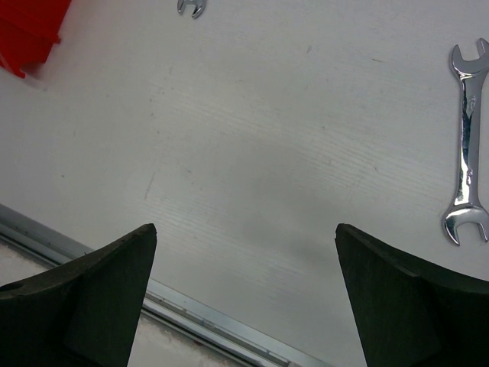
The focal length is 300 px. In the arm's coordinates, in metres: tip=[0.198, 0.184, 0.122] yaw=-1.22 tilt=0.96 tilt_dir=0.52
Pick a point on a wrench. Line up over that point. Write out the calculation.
Wrench: at (467, 153)
Going straight down, the gripper lands at: (279, 224)
Gap right in the image ≈ 0.158 m
Gap up in the image ≈ 0.057 m
Image right, in the arm's axes = (cos(yaw), sin(yaw)) = (cos(-1.22), sin(-1.22)) = (0.344, -0.939)
Image up, in the arm's axes = (-sin(yaw), cos(yaw)) = (0.939, 0.344)
Move = gap right × image right + gap up × image up = 0.158 × (0.344, -0.939) + 0.057 × (0.939, 0.344) = (0.108, -0.129) m
Goal = tip + move = (0.198, 0.184) + (0.108, -0.129) = (0.306, 0.055) m
Length of the move = √(0.108² + (-0.129)²) = 0.168 m
Already lined up (within 0.02 m)? 0.168 ≥ 0.02, so no
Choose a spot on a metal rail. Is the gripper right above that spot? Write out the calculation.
Metal rail: at (191, 313)
Going straight down, the gripper lands at: (279, 224)
Gap right in the image ≈ -0.090 m
Gap up in the image ≈ -0.087 m
Image right, in the arm's axes = (cos(yaw), sin(yaw)) = (cos(-1.22), sin(-1.22)) = (0.344, -0.939)
Image up, in the arm's axes = (-sin(yaw), cos(yaw)) = (0.939, 0.344)
Move = gap right × image right + gap up × image up = -0.090 × (0.344, -0.939) + (-0.087) × (0.939, 0.344) = (-0.113, 0.055) m
Goal = tip + move = (0.198, 0.184) + (-0.113, 0.055) = (0.085, 0.239) m
Length of the move = √((-0.113)² + 0.055²) = 0.126 m
Lined up (within 0.02 m)? 0.126 ≥ 0.02, so no
